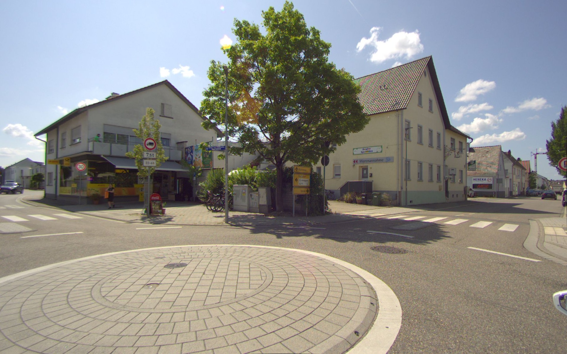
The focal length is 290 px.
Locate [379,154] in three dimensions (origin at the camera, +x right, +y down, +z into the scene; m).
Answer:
(8.36, -2.10, 25.74)

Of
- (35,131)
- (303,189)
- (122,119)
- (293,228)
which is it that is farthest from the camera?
(35,131)

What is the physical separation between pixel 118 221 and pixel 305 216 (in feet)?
26.0

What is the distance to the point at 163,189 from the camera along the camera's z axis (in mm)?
28154

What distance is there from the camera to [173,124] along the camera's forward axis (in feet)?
87.6

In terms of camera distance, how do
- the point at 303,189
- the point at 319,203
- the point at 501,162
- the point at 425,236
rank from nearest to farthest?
the point at 425,236, the point at 303,189, the point at 319,203, the point at 501,162

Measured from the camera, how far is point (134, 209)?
16089 mm

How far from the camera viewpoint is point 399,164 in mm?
24705

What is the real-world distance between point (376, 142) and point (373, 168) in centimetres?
224

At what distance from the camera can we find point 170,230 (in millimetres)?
9462

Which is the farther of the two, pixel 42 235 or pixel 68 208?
pixel 68 208

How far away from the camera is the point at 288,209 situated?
619 inches

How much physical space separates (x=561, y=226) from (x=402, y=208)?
8.99m

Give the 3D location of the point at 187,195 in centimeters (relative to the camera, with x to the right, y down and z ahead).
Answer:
(-799, 125, 2378)

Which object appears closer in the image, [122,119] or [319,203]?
[319,203]

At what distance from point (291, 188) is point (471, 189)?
2047 inches

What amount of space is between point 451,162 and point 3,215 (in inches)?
1542

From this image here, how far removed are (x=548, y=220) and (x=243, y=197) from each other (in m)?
15.2

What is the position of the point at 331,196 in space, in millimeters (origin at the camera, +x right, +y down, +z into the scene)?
(4511, 1600, 28713)

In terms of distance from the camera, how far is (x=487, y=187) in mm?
52107

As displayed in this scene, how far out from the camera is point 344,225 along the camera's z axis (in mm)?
10955

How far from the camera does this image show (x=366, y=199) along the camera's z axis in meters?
24.9
